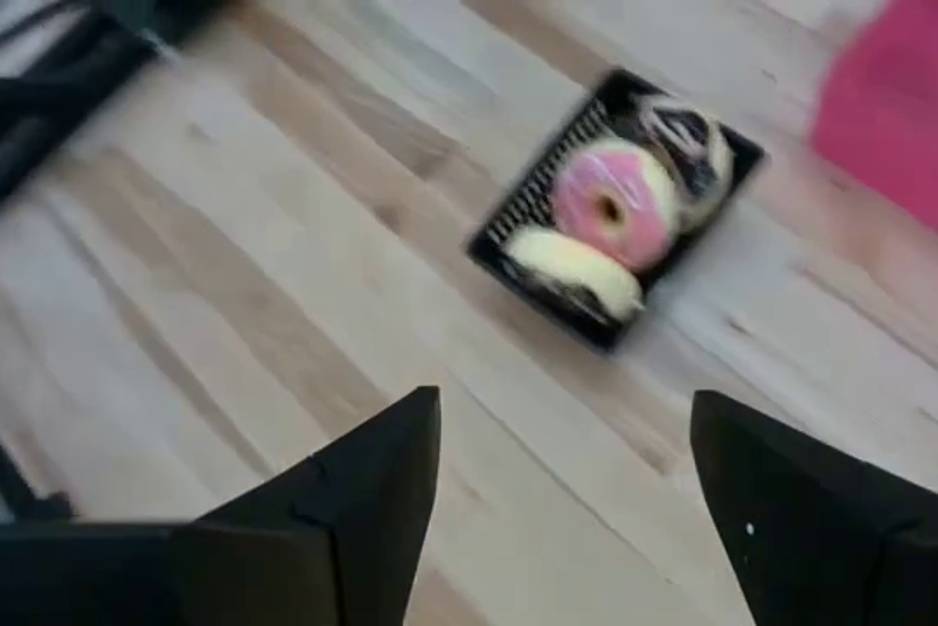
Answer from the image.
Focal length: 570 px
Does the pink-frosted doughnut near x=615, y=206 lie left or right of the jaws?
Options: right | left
right
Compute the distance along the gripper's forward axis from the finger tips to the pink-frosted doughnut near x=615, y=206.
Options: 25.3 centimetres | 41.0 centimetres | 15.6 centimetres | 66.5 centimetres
25.3 centimetres
